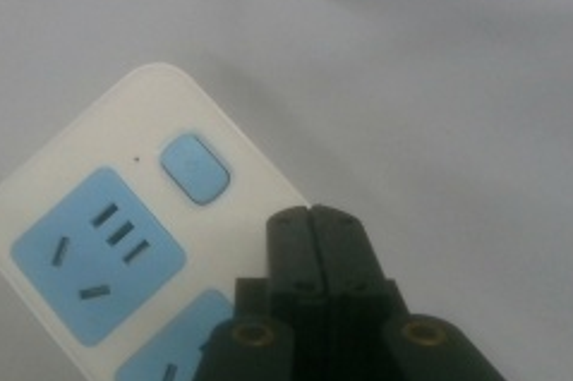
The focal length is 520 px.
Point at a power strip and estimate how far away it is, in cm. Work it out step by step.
Location: (121, 224)
Edges: (45, 329), (247, 141)
Apparent size = sqrt((247 - 45)^2 + (329 - 141)^2) = 276 px
True size: about 6.9 cm
Distance = focal length * true size / apparent size = 520 * 6.9 / 276 = 13.0 cm
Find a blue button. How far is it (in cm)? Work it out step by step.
Location: (190, 164)
Edges: (171, 142), (219, 196)
Apparent size = sqrt((219 - 171)^2 + (196 - 142)^2) = 72 px
True size: about 1.9 cm
Distance = focal length * true size / apparent size = 520 * 1.9 / 72 = 13.7 cm
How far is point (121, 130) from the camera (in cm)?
13.6
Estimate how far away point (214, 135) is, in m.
0.14
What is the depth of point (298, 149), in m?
0.16
